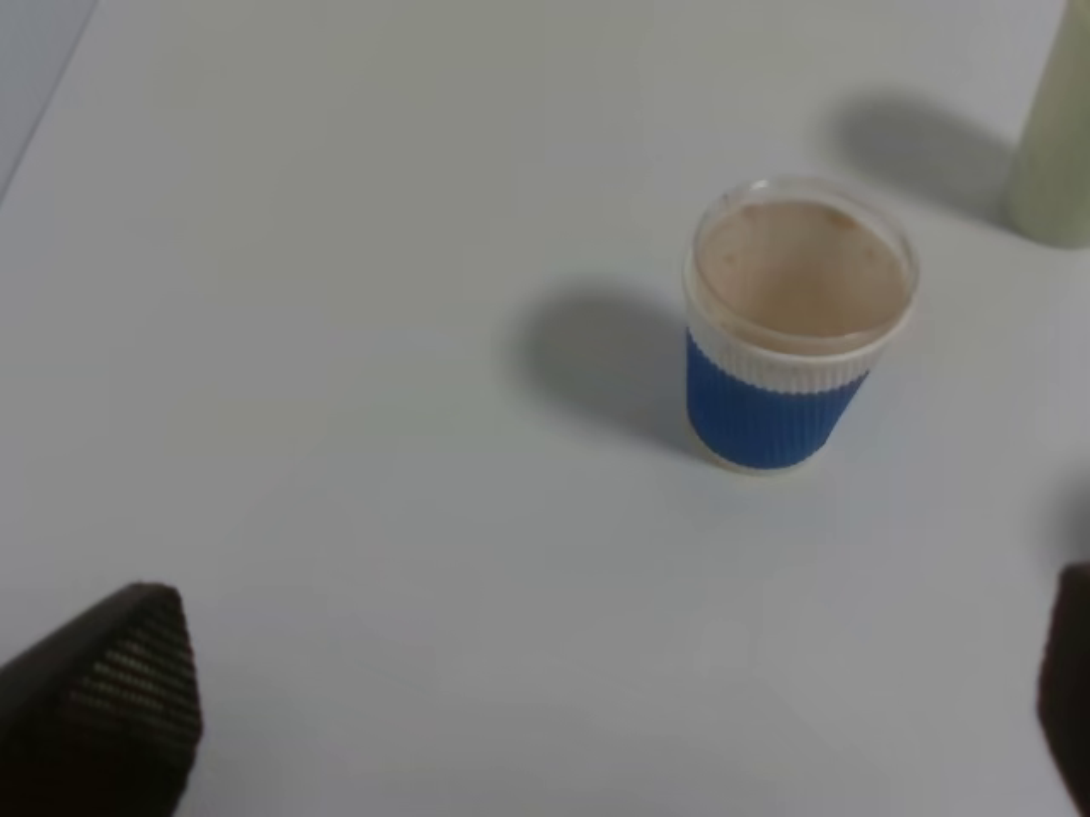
1. I need the width of the blue-sleeved paper cup.
Approximately 70 mm
2. From end to end, how long is the blue-sleeved paper cup?
Approximately 104 mm
